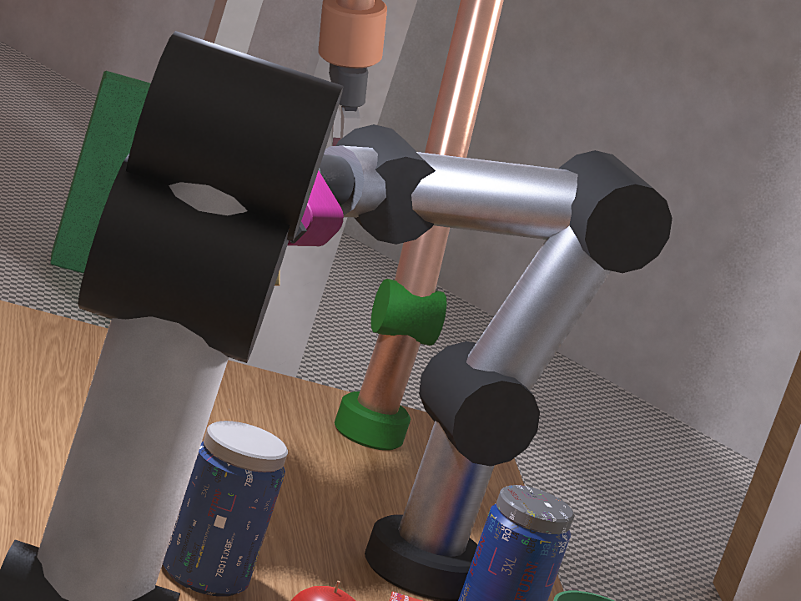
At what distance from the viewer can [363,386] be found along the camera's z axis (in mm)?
2744

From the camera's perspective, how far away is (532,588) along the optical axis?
7.676ft

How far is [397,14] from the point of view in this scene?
4490 mm

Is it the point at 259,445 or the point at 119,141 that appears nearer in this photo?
the point at 259,445

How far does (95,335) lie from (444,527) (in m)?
0.551

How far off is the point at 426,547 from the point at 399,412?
0.353 meters

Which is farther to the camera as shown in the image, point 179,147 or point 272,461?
point 272,461

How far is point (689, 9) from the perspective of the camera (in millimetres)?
5382

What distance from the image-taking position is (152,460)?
1.746 m

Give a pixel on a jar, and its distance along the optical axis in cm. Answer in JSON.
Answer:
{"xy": [519, 547], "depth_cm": 232.6}

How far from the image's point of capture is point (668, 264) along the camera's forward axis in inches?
213.93

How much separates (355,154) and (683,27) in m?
3.119

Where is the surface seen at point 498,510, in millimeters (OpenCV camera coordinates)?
(86, 184, 2347)

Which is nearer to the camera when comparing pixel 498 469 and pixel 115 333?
pixel 115 333

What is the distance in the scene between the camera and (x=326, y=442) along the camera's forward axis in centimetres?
270.9

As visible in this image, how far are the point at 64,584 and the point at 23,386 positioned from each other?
859 mm

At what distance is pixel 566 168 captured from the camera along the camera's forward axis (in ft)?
7.843

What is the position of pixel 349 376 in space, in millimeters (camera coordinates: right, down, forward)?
(-97, 142, 5043)
